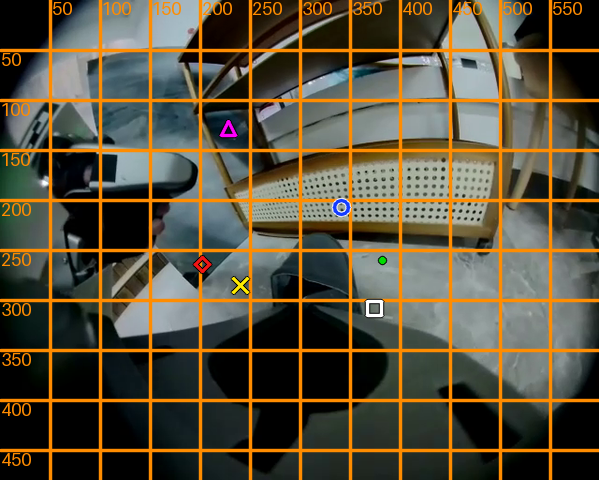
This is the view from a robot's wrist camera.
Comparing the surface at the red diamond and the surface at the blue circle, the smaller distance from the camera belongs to the surface at the blue circle.
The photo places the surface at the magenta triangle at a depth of 40 cm.
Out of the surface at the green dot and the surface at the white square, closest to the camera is the surface at the white square.
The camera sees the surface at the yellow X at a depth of 32 cm.
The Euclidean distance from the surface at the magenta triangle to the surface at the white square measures 65 cm.
